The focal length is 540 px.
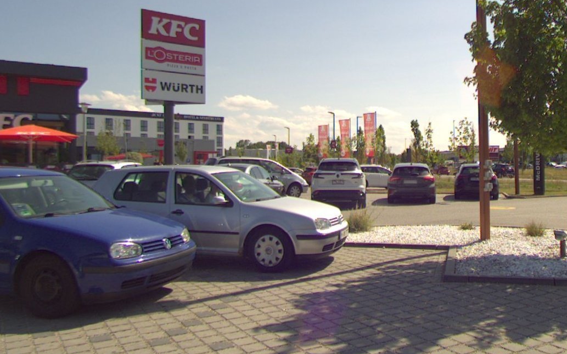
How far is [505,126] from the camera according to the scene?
7752 millimetres

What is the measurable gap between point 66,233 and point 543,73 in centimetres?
607

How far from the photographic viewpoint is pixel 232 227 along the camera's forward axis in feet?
25.0

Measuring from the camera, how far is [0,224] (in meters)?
5.96

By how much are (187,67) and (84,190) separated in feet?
214

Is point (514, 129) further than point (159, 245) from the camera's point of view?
Yes

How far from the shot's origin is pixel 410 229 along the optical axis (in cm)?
1090

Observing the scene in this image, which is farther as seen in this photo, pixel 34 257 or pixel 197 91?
pixel 197 91

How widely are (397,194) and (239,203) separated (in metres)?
12.5

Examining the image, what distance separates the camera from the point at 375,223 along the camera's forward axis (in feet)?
39.0

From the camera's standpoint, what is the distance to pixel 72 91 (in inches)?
1335

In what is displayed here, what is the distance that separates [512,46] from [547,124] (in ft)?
3.83

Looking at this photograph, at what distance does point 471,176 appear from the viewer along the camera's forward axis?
20467 millimetres

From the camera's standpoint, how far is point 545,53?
713cm

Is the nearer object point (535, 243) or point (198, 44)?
point (535, 243)

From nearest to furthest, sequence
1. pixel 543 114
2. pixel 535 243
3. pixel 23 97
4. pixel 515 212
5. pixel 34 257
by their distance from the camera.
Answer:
1. pixel 34 257
2. pixel 543 114
3. pixel 535 243
4. pixel 515 212
5. pixel 23 97

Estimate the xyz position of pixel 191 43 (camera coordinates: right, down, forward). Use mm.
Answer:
(-11337, -16201, 70549)

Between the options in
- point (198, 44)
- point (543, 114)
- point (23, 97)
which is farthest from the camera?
point (198, 44)

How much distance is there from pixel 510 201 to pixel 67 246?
56.0 ft

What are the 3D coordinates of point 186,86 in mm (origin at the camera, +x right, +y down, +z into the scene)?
(-11752, -10917, 70245)

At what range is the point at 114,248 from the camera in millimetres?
5683

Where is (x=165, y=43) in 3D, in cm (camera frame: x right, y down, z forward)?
(-1410, -1576, 6886)

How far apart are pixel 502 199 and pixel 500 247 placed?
12.5m
